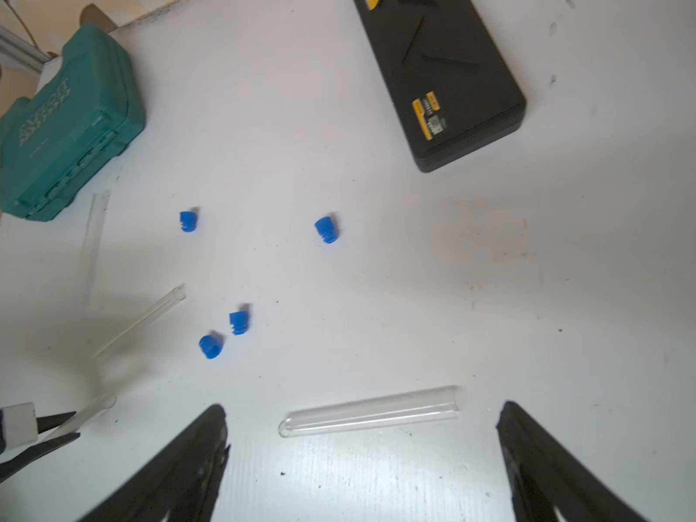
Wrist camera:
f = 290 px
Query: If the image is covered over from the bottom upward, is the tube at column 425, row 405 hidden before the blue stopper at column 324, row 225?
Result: yes
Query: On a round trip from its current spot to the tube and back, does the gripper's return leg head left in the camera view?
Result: yes
